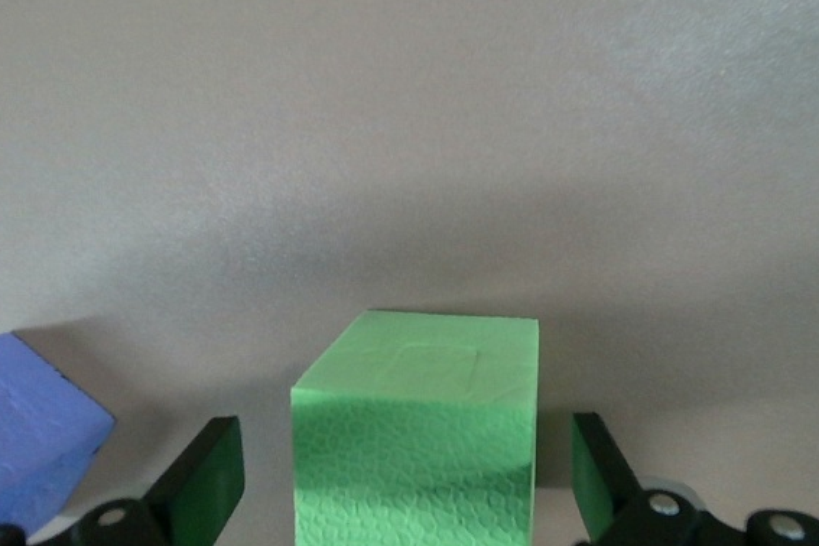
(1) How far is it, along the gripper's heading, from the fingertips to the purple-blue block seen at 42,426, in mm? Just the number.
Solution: 38
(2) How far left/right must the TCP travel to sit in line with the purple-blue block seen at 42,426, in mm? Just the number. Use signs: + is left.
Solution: 137
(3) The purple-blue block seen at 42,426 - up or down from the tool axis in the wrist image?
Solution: down
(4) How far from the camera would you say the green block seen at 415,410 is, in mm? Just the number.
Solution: 132
